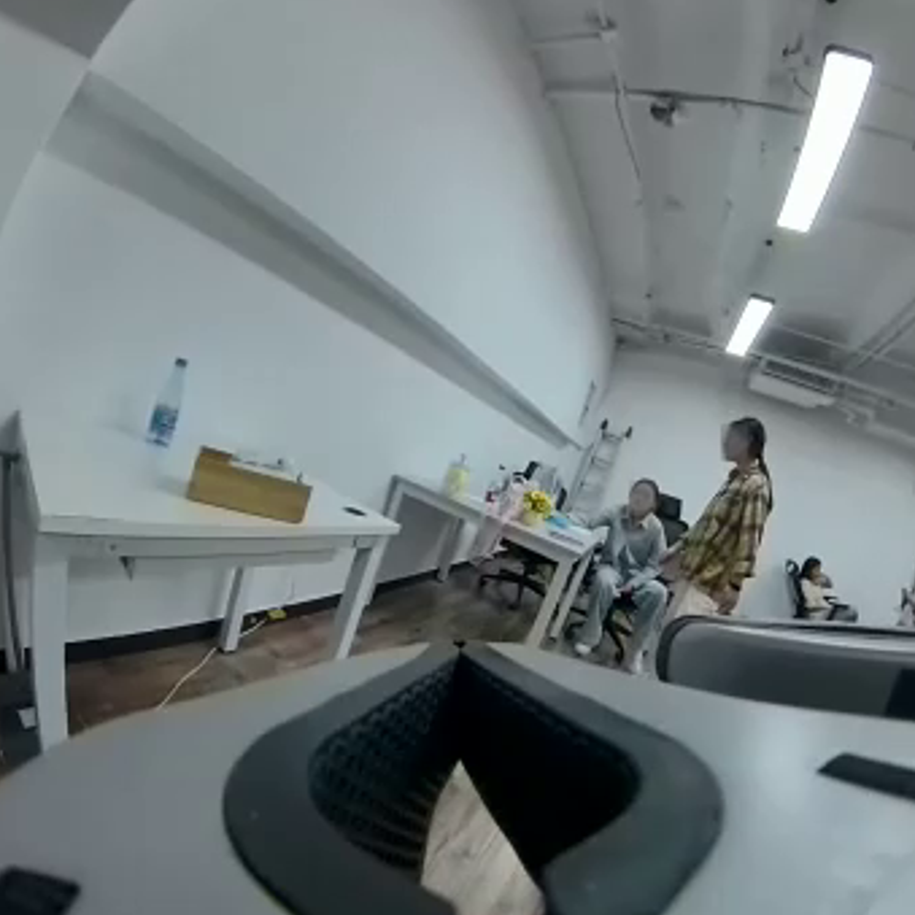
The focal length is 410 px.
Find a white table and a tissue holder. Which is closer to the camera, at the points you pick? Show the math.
White table: pixel (133, 519), depth ≈ 48.0 cm
Tissue holder: pixel (249, 484), depth ≈ 68.5 cm
Compare the depths: 48.0 < 68.5
Closer to the camera: white table
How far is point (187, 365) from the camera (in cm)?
98.9
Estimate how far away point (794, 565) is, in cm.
374.2
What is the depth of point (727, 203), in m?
2.264
